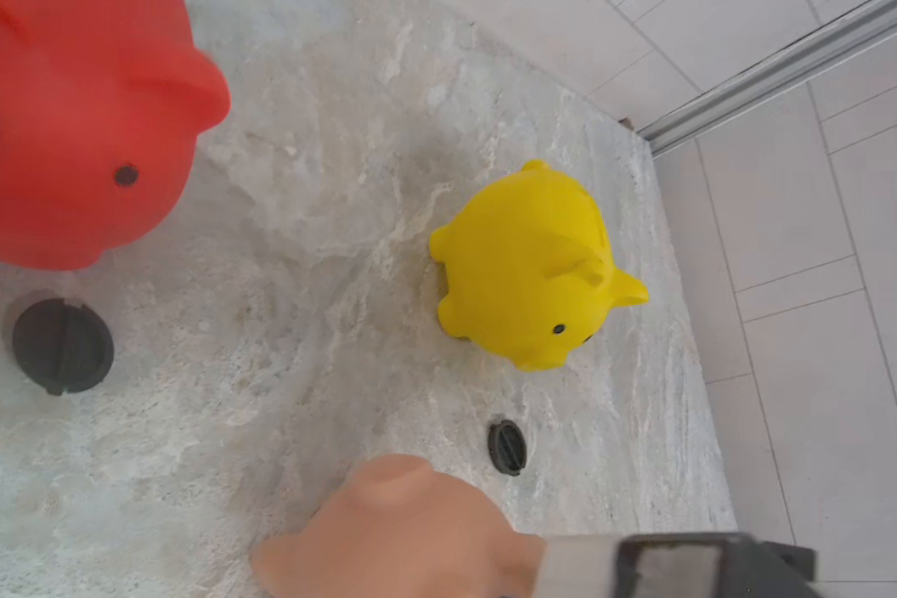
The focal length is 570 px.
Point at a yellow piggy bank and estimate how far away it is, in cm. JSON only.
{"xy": [525, 253], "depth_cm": 32.9}
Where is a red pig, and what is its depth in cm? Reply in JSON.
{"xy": [32, 90], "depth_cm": 15.2}
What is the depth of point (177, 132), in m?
0.181
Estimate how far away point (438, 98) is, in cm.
43.0
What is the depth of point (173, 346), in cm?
25.2
